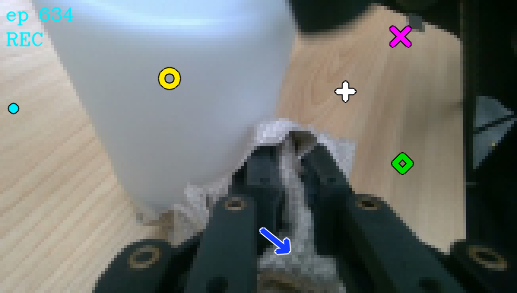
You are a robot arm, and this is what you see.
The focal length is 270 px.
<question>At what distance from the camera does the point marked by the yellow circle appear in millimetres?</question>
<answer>71</answer>
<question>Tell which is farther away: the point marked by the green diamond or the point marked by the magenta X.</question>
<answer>point marked by the magenta X</answer>
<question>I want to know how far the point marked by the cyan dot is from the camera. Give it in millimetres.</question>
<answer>181</answer>
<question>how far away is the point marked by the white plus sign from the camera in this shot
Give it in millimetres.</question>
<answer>255</answer>
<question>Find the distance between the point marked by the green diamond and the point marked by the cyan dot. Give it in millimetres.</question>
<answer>288</answer>
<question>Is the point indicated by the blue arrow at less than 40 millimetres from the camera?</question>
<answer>no</answer>
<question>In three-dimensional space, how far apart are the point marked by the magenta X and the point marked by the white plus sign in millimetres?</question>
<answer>164</answer>
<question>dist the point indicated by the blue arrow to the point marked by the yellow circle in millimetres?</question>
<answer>58</answer>
